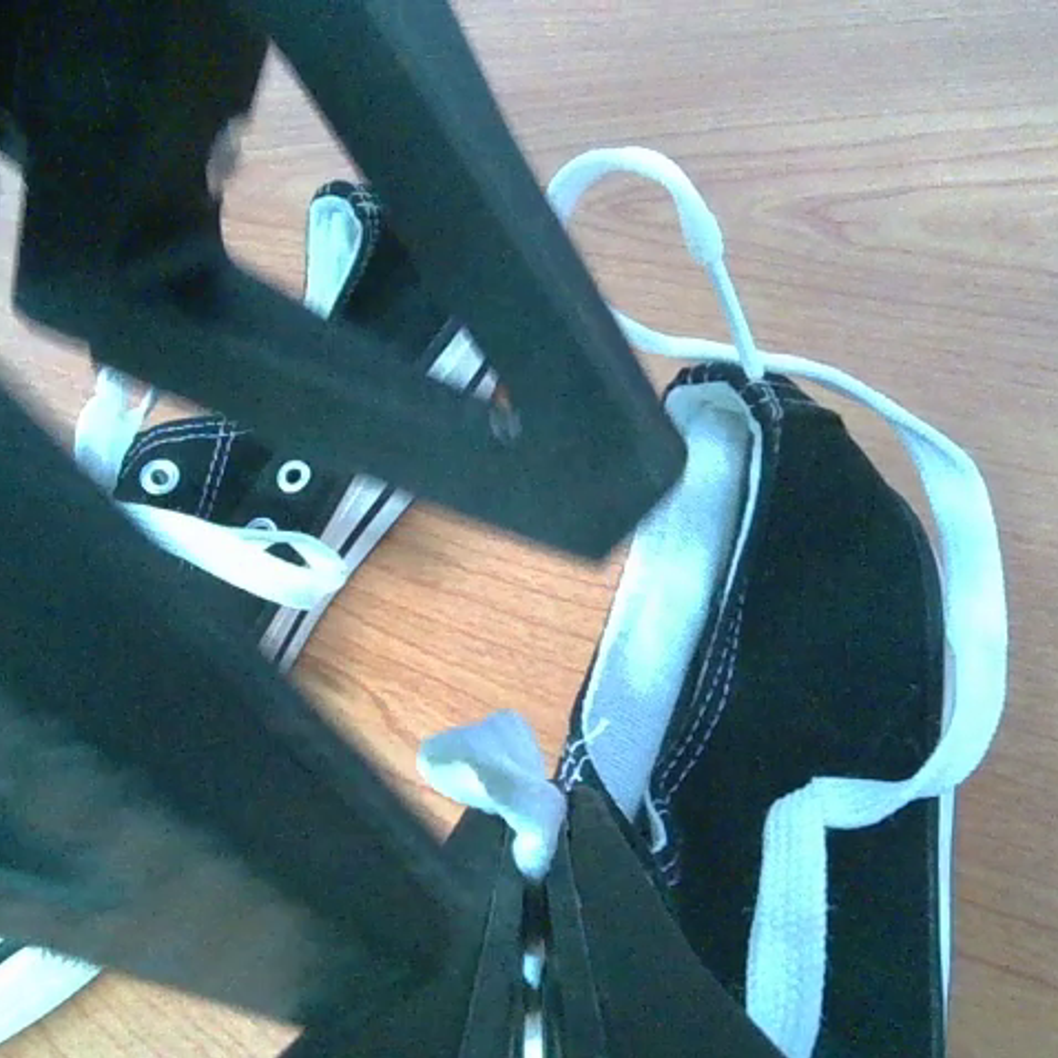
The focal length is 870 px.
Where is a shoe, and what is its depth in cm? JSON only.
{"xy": [791, 702], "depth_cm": 14.9}
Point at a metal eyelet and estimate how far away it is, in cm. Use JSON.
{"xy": [160, 474], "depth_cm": 22.3}
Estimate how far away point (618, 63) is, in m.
0.328
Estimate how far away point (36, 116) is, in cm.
8.8
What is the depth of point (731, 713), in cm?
15.2
